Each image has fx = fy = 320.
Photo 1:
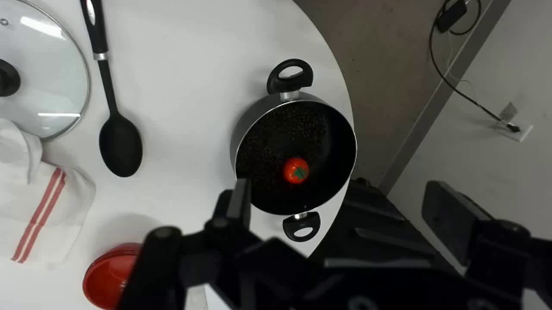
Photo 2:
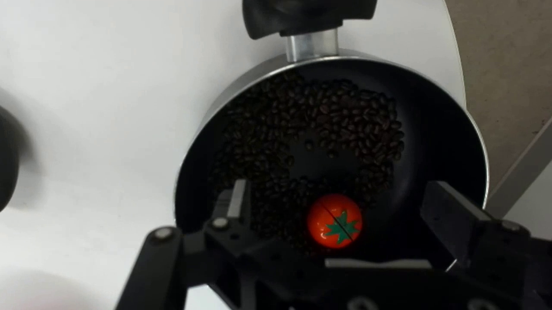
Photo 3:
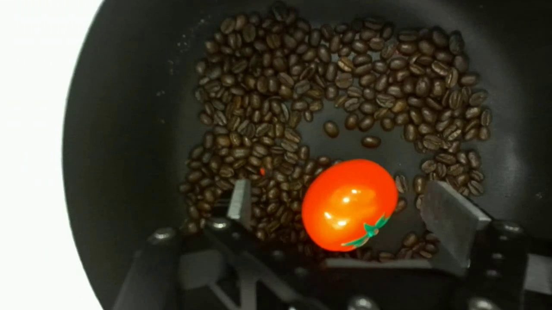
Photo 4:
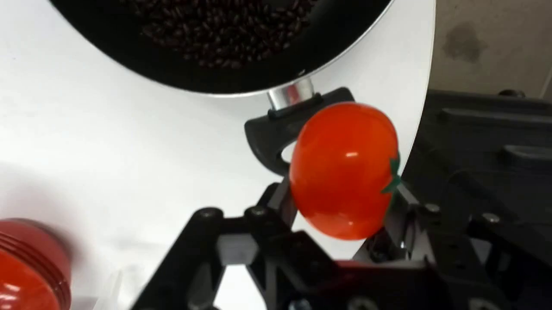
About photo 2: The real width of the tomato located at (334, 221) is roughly 5.9 centimetres.
